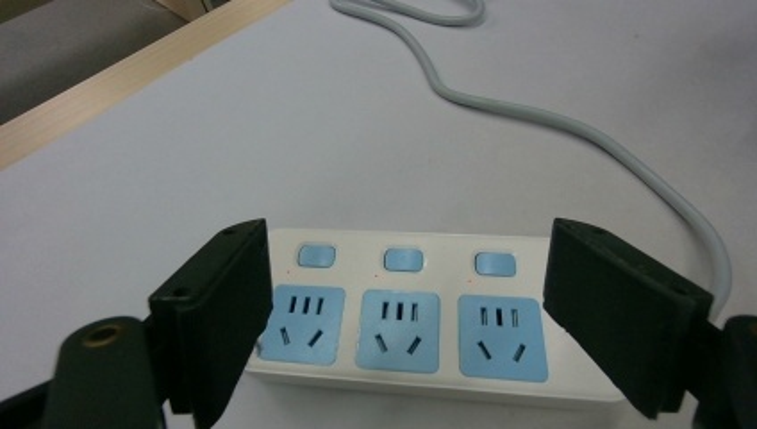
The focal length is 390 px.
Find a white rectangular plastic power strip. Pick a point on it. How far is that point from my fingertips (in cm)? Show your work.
Where the fingertips would meet: at (411, 240), depth ~ 11.4 cm
White rectangular plastic power strip: at (407, 315), depth ~ 17.0 cm
Forward = object depth - fingertip depth = 17.0 - 11.4 = 5.6 cm
Right of the fingertips ~ 0.3 cm
Down from the fingertips ~ 3.7 cm
Straight-line distance = sqrt(forward**2 + right**2 + down**2) = sqrt(5.6**2 + 0.3**2 + 3.7**2) = 6.7 cm
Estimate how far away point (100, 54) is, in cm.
151.1
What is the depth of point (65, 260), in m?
0.24
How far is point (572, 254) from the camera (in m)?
0.09
